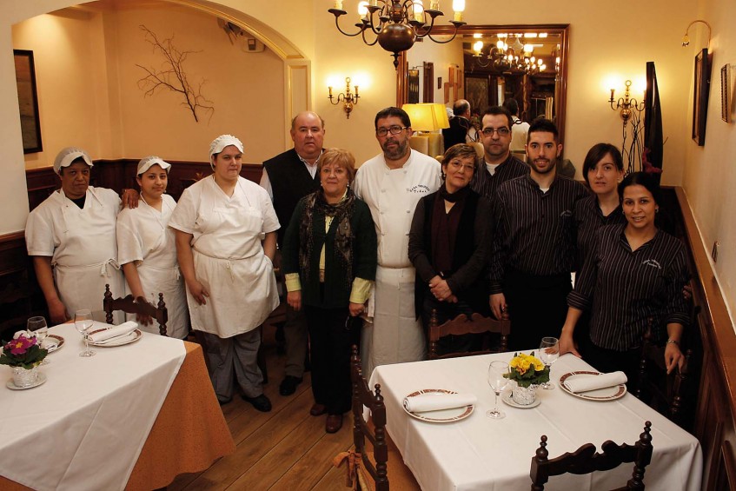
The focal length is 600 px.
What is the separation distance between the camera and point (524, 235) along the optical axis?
2.87 meters

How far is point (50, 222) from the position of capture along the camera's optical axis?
3.08 m

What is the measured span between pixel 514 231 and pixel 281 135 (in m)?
4.26

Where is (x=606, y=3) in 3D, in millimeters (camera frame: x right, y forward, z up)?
(2148, 5453, 2187)

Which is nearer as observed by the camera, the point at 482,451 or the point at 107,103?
the point at 482,451

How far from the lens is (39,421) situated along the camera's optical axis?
1908 mm

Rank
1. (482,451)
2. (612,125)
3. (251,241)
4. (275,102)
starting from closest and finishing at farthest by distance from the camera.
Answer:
(482,451), (251,241), (612,125), (275,102)

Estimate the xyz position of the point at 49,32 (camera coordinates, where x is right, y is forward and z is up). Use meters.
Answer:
(-3.24, 6.16, 2.17)

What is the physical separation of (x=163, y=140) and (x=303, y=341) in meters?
4.34

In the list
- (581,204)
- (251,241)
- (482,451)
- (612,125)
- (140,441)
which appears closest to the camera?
(482,451)

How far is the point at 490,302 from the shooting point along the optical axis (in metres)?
3.03

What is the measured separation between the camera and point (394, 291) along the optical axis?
318cm

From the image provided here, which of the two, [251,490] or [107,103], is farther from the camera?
[107,103]

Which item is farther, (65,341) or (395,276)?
(395,276)

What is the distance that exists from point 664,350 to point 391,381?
0.98 meters

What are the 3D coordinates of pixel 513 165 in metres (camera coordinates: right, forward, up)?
(0.78, 3.22, 0.43)

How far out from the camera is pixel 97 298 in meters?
3.18

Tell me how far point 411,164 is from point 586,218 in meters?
0.94

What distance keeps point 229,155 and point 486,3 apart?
359cm

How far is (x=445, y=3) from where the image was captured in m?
5.82

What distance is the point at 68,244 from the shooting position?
10.1 feet

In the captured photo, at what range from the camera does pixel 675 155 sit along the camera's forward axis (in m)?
5.45

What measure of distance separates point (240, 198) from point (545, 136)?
162cm
